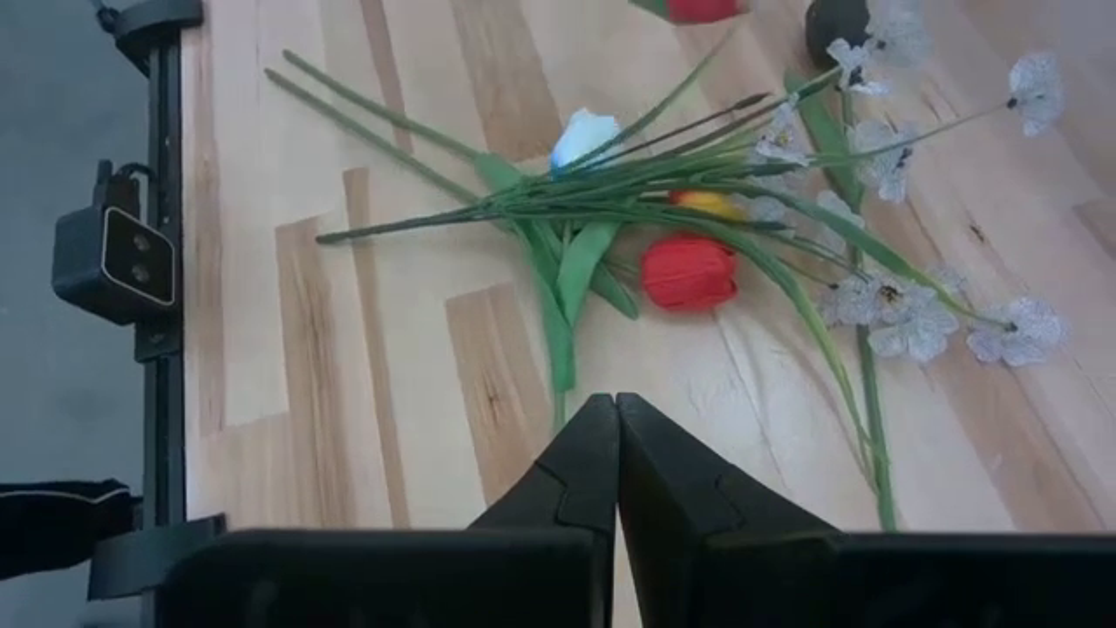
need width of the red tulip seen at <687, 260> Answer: 0.042 m
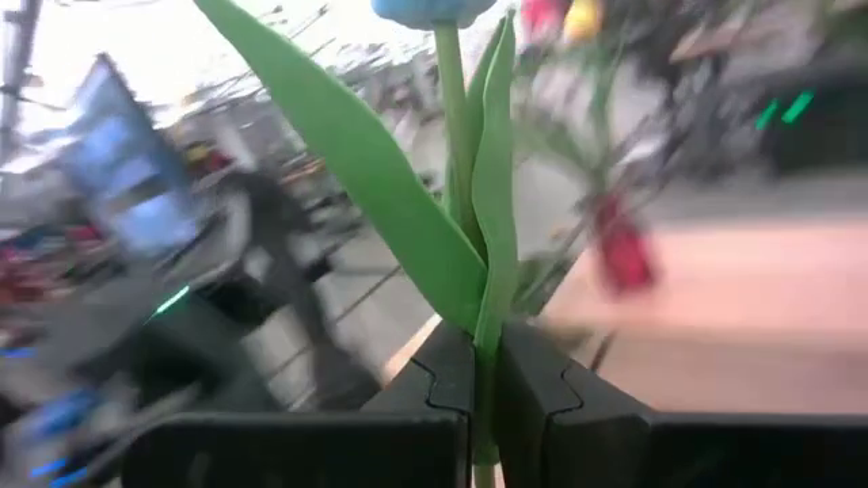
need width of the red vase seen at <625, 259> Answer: 0.047 m
